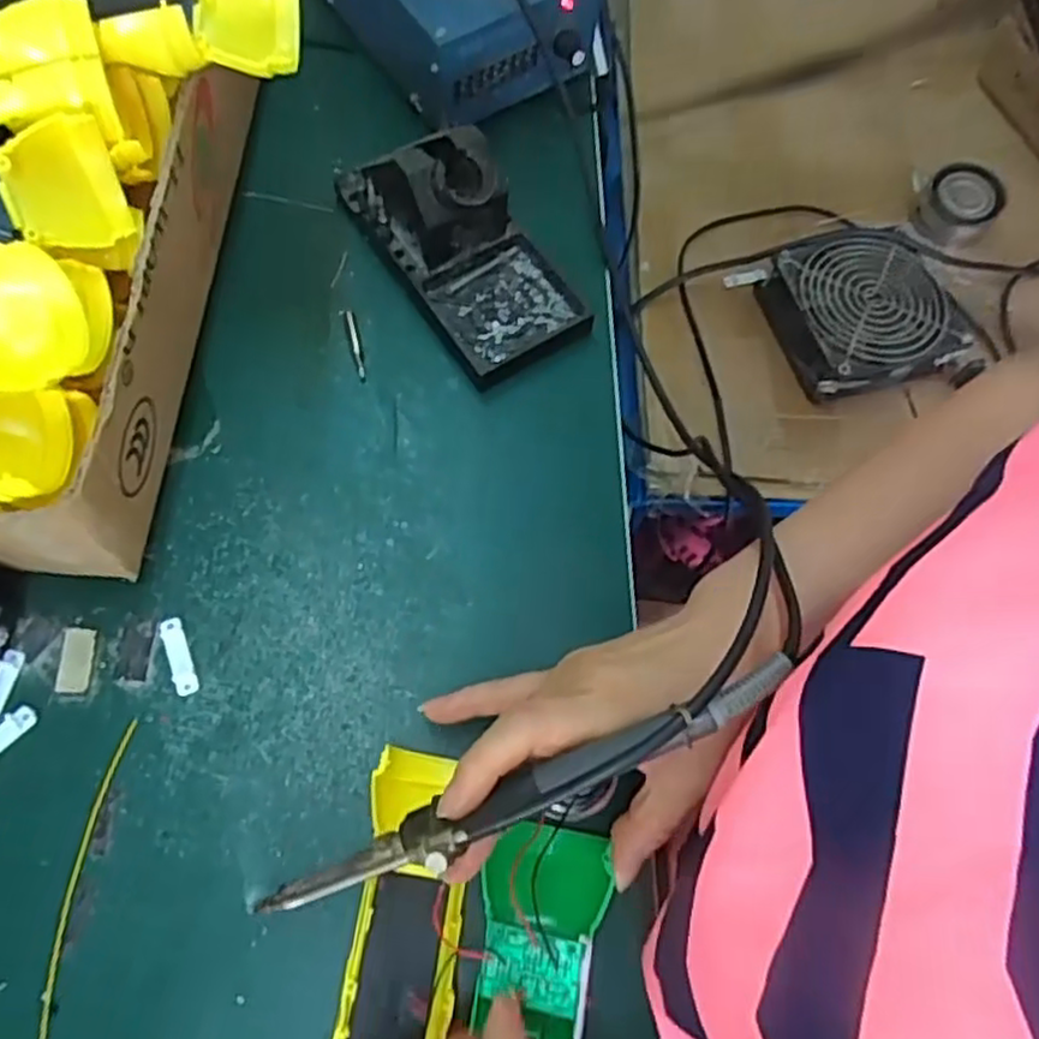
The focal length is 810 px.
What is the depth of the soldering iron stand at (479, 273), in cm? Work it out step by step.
Endpoints: (397, 149), (527, 365)
True size ~ 13.4 cm
Apparent size = sqrt((527 - 397)**2 + (365 - 149)**2) = 252 px
Distance = focal length * true size / apparent size = 810 * 13.4 / 252 = 43.1 cm
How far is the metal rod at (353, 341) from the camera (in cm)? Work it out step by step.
Endpoints: (346, 309), (364, 382)
True size ~ 4.1 cm
Apparent size = sqrt((364 - 346)**2 + (382 - 309)**2) = 75 px
Distance = focal length * true size / apparent size = 810 * 4.1 / 75 = 44.3 cm
